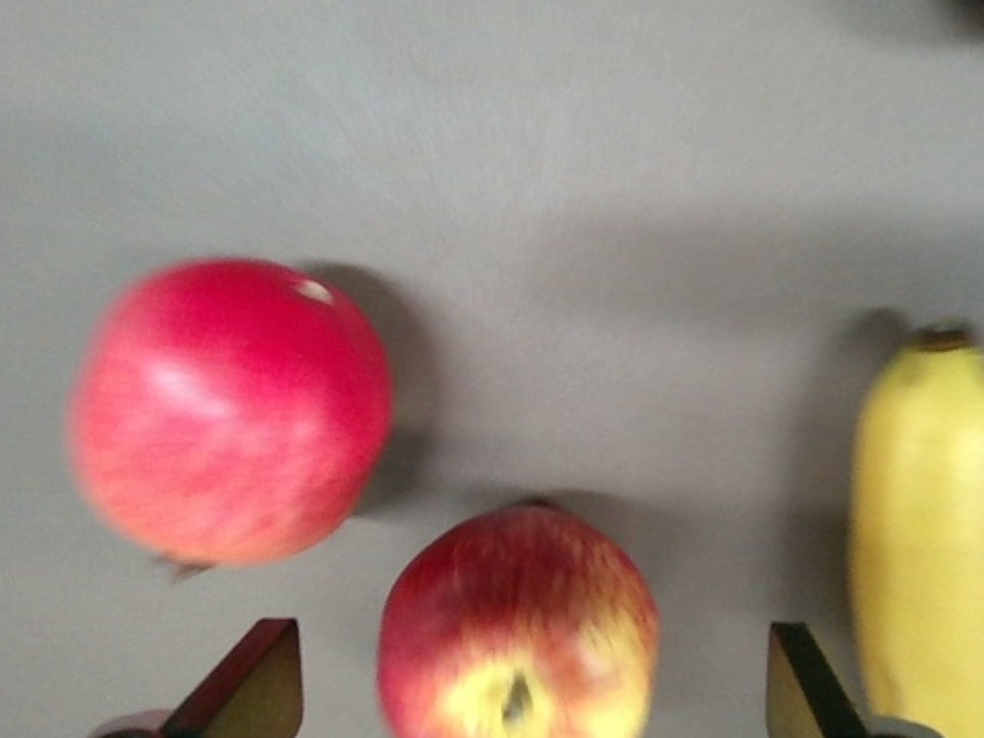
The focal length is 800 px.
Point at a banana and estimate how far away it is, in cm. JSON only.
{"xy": [935, 563], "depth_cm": 19.6}
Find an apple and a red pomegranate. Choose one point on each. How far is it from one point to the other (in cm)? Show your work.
Apple: at (518, 655), depth ≈ 18.1 cm
Red pomegranate: at (232, 405), depth ≈ 17.4 cm
Offset in the image plane ≈ 8.5 cm
Depth offset = 18.1 - 17.4 = 0.7 cm
Straight-line distance = sqrt(offset in the image plane^2 + depth offset^2) = sqrt(8.5^2 + 0.7^2) = 8.5 cm
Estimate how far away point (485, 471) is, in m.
0.240
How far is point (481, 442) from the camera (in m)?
0.239
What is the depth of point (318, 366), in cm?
18.3
